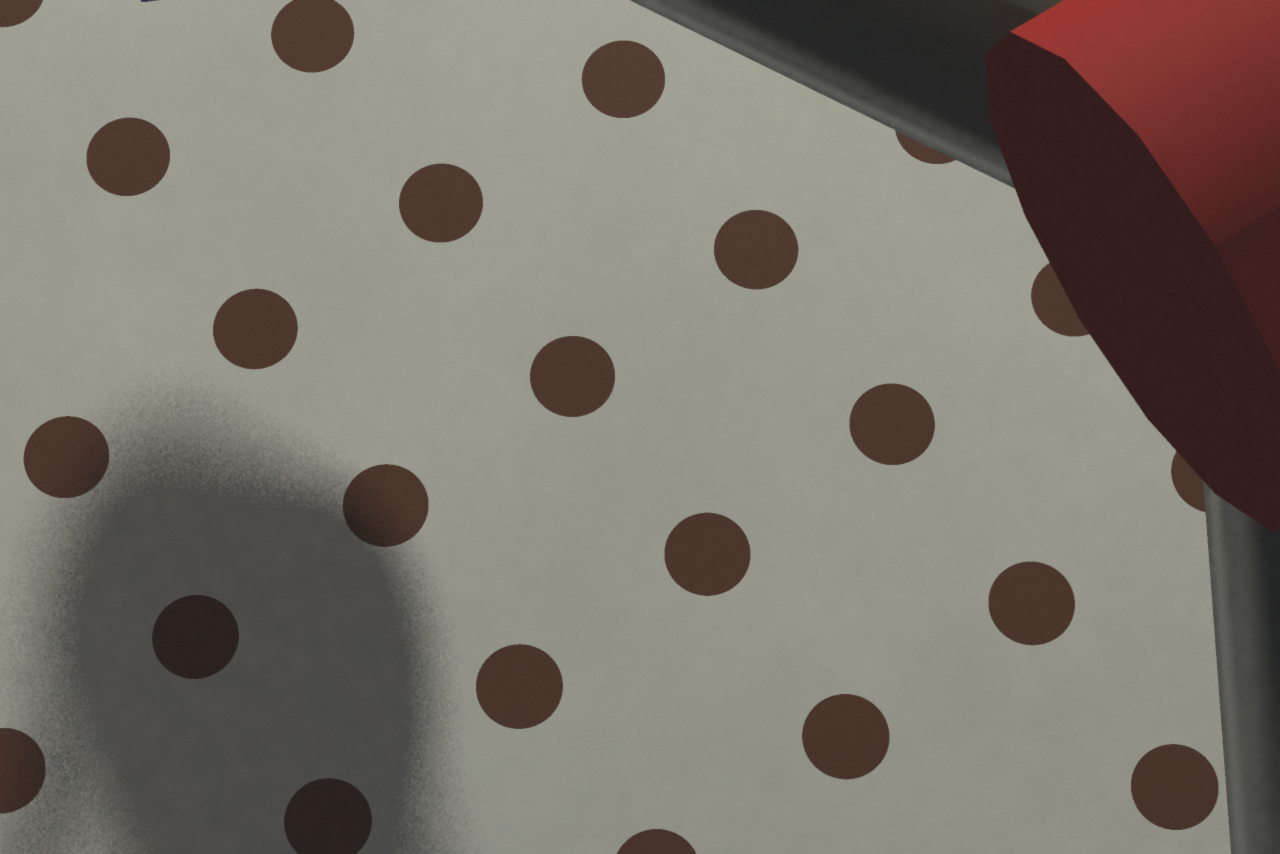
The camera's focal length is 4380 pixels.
From the viewpoint, the spot at pixel 529,833 is farther than the spot at pixel 1259,324 by approximately 61.2 centimetres.
The estimated depth of the spot at pixel 1060,494 from the camera is 105.4 centimetres.
Of the spot at pixel 1061,293 and the spot at pixel 1130,134, the one nearer the lens is the spot at pixel 1130,134.
Along the camera's viewing axis, the spot at pixel 260,257 is 107.3 centimetres out.
The depth at the spot at pixel 1204,403 is 44.8 centimetres.
The spot at pixel 1204,403 and the spot at pixel 1060,494 sit about 60.8 centimetres from each other.
